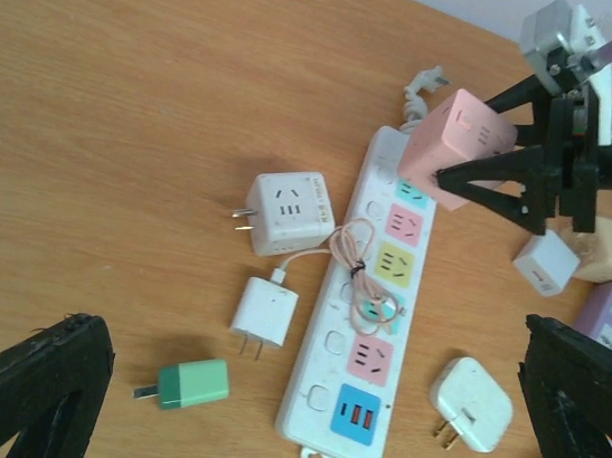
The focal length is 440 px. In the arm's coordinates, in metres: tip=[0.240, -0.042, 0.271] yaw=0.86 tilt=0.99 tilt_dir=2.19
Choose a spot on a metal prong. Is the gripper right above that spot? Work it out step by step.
Metal prong: at (149, 391)
Going straight down, the gripper lands at: (196, 390)
Error right in the picture ≈ -0.029 m
Error up in the picture ≈ -0.001 m
Picture right, in the arm's axes = (cos(yaw), sin(yaw)) = (cos(0.86), sin(0.86)) = (0.652, 0.758)
Picture up, in the arm's axes = (-sin(yaw), cos(yaw)) = (-0.758, 0.652)
Move = error right · picture right + error up · picture up = -0.029 · (0.652, 0.758) + (-0.001) · (-0.758, 0.652) = (-0.018, -0.023) m
Target = tip + move = (0.240, -0.042) + (-0.018, -0.023) = (0.222, -0.065) m
Length of the move = √((-0.018)² + (-0.023)²) = 0.029 m
Lined up (within 0.02 m)? 0.029 ≥ 0.02, so no
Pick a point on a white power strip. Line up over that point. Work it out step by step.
White power strip: at (338, 404)
Going straight down, the gripper lands at: (196, 390)
Error right in the picture ≈ 0.104 m
Error up in the picture ≈ -0.006 m
Picture right, in the arm's axes = (cos(yaw), sin(yaw)) = (cos(0.86), sin(0.86)) = (0.652, 0.758)
Picture up, in the arm's axes = (-sin(yaw), cos(yaw)) = (-0.758, 0.652)
Move = error right · picture right + error up · picture up = 0.104 · (0.652, 0.758) + (-0.006) · (-0.758, 0.652) = (0.072, 0.075) m
Target = tip + move = (0.240, -0.042) + (0.072, 0.075) = (0.312, 0.033) m
Length of the move = √(0.072² + 0.075²) = 0.104 m
Lined up already (within 0.02 m)? 0.104 ≥ 0.02, so no
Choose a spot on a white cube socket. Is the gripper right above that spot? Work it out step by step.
White cube socket: at (546, 261)
Going straight down, the gripper lands at: (196, 390)
Error right in the picture ≈ 0.335 m
Error up in the picture ≈ 0.132 m
Picture right, in the arm's axes = (cos(yaw), sin(yaw)) = (cos(0.86), sin(0.86)) = (0.652, 0.758)
Picture up, in the arm's axes = (-sin(yaw), cos(yaw)) = (-0.758, 0.652)
Move = error right · picture right + error up · picture up = 0.335 · (0.652, 0.758) + 0.132 · (-0.758, 0.652) = (0.118, 0.340) m
Target = tip + move = (0.240, -0.042) + (0.118, 0.340) = (0.358, 0.298) m
Length of the move = √(0.118² + 0.340²) = 0.360 m
Lined up (within 0.02 m)? 0.360 ≥ 0.02, so no
